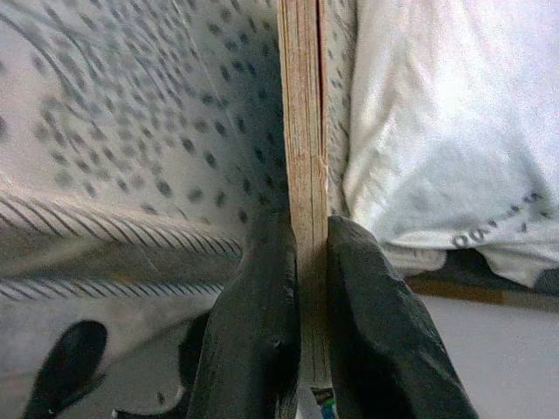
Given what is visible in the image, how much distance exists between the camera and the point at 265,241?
0.255 feet

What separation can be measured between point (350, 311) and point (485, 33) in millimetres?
267

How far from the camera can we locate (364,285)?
0.066 metres

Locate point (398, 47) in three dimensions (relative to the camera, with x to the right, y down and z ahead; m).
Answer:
(0.092, -0.128, 0.281)

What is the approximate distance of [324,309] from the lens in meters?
0.084

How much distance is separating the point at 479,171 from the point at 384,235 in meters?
0.091

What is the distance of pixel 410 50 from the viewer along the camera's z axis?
0.897 feet

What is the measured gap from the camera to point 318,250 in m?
0.081

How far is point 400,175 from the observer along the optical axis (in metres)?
0.274

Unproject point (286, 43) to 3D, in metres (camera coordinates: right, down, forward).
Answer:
(0.001, -0.038, 0.081)

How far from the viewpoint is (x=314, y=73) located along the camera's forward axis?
80mm

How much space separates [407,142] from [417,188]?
0.119ft

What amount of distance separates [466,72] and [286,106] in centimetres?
22.6

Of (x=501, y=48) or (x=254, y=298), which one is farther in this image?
(x=501, y=48)

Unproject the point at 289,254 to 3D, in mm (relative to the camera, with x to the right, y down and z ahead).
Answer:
(1, 10, 74)

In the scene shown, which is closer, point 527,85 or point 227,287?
point 227,287

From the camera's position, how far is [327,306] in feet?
0.266

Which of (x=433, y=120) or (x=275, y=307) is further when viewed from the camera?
(x=433, y=120)

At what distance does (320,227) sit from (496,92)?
23.4 cm

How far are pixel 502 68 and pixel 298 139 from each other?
23.8 cm

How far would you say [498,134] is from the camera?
0.254 metres
